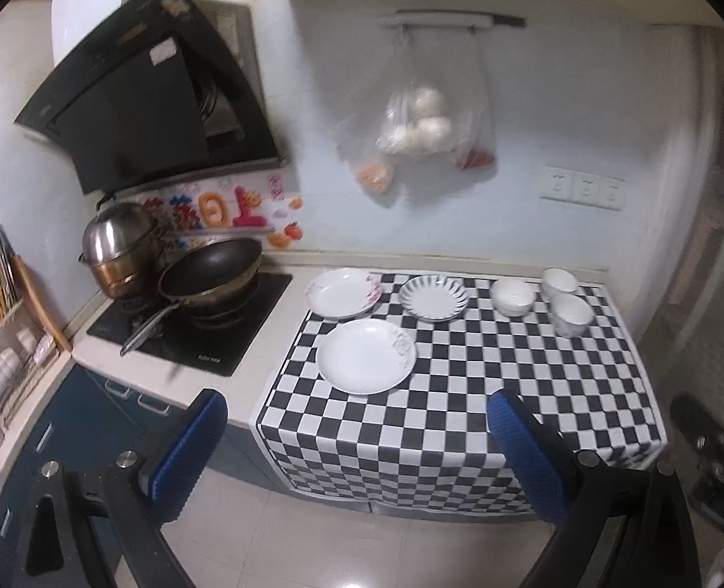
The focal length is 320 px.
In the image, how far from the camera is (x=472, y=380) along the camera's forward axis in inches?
23.18

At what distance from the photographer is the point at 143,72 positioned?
0.435m

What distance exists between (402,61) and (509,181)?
0.378m

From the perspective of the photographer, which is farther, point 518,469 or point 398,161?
point 398,161

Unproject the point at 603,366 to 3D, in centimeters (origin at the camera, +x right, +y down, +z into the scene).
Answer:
(54.9, 16.1, 56.1)

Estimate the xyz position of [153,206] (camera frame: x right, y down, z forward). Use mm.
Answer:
(-751, -320, 948)

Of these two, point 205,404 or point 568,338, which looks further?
point 568,338

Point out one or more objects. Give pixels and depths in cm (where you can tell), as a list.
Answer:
- dish rack (0,350)
- checkered cloth (510,386)
- range hood (146,100): 49.0 cm
- steel pot (117,246): 70.7 cm
- black wok (211,269): 84.9 cm
- stove (188,329): 76.0 cm

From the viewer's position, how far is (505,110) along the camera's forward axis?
58.4cm

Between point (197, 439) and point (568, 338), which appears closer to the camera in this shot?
point (197, 439)

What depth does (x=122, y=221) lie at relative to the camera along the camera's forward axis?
720 millimetres

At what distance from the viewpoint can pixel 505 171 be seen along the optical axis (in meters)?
0.679

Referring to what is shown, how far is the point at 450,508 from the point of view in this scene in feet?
2.048

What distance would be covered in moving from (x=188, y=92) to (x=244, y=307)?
54.5 cm

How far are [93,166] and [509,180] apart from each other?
1199mm

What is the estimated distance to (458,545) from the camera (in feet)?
2.766

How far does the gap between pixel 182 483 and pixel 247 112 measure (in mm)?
719

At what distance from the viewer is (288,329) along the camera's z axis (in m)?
0.744
